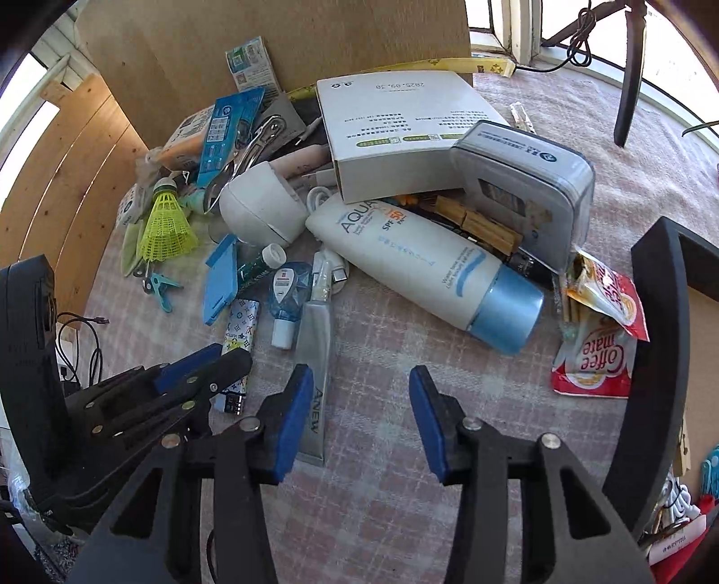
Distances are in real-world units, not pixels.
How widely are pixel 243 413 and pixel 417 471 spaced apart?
118mm

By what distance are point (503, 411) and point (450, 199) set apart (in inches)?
4.96

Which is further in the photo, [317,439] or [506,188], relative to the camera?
[317,439]

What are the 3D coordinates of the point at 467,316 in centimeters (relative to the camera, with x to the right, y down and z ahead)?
(4.9, 0.8, 12.0)

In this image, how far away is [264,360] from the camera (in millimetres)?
172

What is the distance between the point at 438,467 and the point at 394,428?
2.93 inches

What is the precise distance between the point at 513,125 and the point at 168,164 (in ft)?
1.271

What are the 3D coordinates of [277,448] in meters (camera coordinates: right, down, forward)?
(-0.024, 0.043, 0.069)

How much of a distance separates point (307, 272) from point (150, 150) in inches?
15.71

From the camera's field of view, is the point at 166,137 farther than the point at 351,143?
Yes

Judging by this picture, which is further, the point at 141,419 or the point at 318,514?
the point at 318,514

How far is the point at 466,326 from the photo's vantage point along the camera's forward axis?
12.3 centimetres

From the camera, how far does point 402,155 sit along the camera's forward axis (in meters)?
0.126

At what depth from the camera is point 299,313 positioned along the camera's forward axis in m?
0.161

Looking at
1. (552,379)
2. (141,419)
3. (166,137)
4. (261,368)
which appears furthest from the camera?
(166,137)

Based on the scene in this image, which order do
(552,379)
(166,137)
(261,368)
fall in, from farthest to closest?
(166,137) > (261,368) > (552,379)

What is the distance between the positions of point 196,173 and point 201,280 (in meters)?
0.136

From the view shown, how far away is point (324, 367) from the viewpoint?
0.144 m

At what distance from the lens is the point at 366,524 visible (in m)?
0.123

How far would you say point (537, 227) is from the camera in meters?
0.108

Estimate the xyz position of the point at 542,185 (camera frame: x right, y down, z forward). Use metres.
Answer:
(0.067, -0.042, 0.080)

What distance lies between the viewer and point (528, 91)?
181 millimetres

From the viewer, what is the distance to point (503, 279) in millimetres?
119
